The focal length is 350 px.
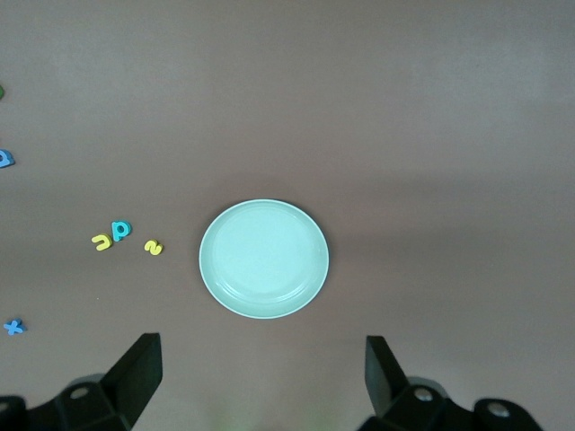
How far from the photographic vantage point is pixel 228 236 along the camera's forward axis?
54.0 cm

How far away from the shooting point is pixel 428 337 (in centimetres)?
61.0

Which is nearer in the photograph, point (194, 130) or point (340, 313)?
point (194, 130)

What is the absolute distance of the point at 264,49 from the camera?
47.1 cm

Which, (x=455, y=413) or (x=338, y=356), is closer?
(x=455, y=413)

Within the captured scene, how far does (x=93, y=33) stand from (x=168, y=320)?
17.38 inches

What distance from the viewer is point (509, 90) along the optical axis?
1.631 feet

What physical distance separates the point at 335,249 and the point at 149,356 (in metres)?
0.44

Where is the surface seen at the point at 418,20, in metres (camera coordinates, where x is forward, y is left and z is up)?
(0.468, -0.174, 0.267)

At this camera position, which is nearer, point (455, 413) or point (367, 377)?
point (455, 413)

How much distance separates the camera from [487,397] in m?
0.65

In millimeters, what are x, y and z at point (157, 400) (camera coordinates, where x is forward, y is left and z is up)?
(633, 242, -338)

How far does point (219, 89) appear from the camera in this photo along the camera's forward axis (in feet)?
1.59

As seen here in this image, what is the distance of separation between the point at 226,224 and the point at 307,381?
330mm

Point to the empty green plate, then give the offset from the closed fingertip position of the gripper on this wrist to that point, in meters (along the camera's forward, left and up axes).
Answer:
[263,259], offset (0.391, 0.031, -0.007)

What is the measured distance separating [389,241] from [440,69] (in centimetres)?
26.2

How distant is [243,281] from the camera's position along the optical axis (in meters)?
0.56

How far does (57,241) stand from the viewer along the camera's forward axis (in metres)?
0.54
